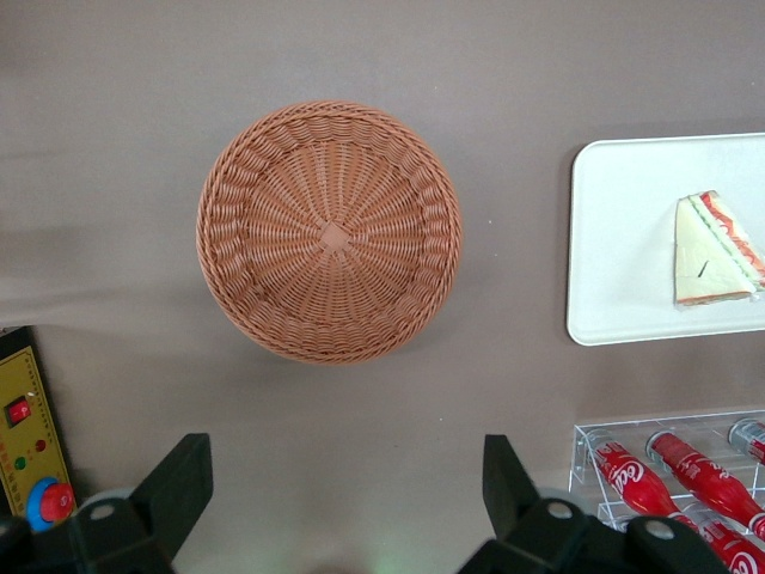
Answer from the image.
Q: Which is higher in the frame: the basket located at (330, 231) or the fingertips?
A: The basket located at (330, 231)
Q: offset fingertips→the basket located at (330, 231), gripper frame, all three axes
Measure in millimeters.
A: Left 51mm / up 60mm / forward 407mm
